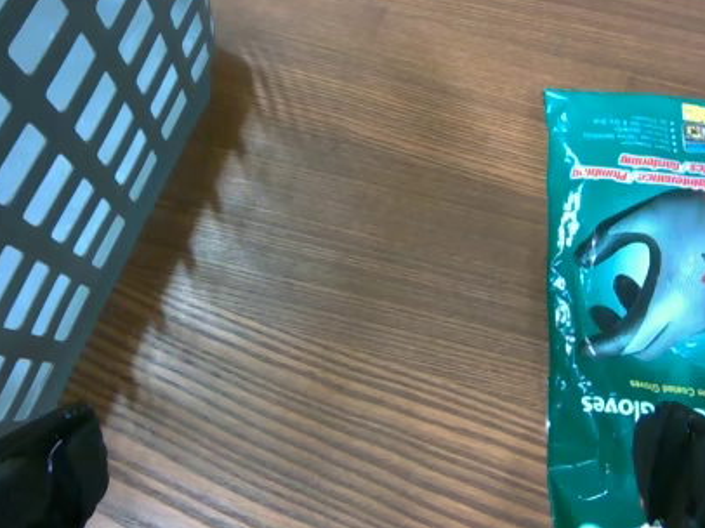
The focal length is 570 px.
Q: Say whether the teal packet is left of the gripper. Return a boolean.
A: false
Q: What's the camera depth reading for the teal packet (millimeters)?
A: 300 millimeters
